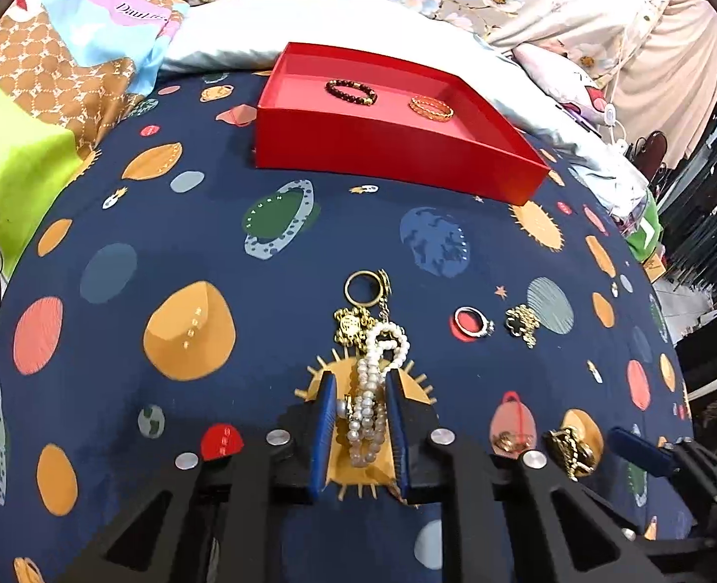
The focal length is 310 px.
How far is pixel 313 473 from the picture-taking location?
6.8 centimetres

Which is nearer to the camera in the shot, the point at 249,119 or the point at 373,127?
the point at 373,127

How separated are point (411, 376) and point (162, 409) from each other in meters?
0.117

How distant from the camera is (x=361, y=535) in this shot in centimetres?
9.7

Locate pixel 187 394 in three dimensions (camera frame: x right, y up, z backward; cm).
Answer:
(-7.4, -4.4, -11.3)

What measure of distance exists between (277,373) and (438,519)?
10.0 cm

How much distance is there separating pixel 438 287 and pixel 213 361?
129mm

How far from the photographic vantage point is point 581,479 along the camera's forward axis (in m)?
0.124

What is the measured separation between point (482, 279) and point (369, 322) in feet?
0.285

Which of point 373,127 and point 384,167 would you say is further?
point 384,167

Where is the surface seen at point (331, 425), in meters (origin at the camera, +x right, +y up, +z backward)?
(-0.009, -0.044, -0.093)

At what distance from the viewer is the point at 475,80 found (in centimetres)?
41.8

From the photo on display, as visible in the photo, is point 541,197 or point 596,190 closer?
point 541,197

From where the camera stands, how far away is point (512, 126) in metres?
0.255

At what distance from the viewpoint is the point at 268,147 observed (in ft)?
0.601

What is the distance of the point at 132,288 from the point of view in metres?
0.129

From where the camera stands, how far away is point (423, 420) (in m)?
0.088
